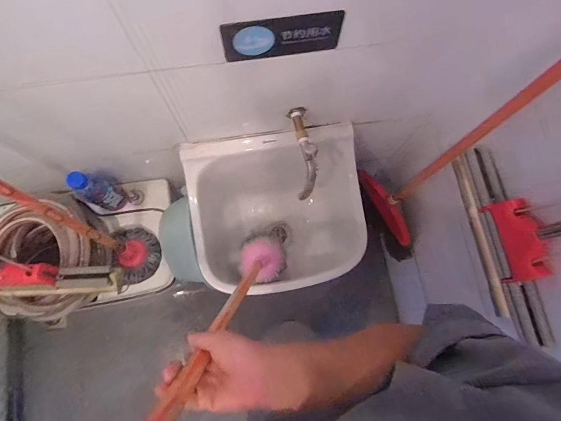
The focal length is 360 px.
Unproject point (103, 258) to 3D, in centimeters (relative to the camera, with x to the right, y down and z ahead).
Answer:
(-47.4, 12.9, 95.3)

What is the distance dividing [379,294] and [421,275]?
201mm

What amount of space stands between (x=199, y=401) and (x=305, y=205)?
72.3 cm

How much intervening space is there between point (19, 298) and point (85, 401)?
709mm

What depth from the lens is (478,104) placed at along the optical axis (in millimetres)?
668

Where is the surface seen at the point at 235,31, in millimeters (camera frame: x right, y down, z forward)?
(-65, -256, 510)

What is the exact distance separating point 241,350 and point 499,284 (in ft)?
1.72

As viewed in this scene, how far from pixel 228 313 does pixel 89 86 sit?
1.640 ft

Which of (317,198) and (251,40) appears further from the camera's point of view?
(317,198)

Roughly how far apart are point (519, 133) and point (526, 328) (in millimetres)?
336

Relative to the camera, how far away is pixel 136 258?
0.96 m

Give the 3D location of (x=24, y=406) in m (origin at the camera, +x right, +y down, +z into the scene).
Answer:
(-0.876, 0.673, 1.216)

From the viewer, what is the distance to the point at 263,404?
347mm

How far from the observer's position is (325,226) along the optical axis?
1012mm

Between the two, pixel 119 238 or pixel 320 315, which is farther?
pixel 320 315

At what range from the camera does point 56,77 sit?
62.4cm

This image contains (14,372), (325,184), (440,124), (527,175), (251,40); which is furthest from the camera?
(14,372)

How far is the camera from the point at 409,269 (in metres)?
1.12

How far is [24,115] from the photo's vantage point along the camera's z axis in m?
0.66

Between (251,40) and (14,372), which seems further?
(14,372)

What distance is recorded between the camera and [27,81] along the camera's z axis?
606mm

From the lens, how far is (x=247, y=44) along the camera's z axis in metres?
0.53

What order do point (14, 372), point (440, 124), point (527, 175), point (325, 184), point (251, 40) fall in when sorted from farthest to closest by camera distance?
point (14, 372)
point (325, 184)
point (440, 124)
point (527, 175)
point (251, 40)
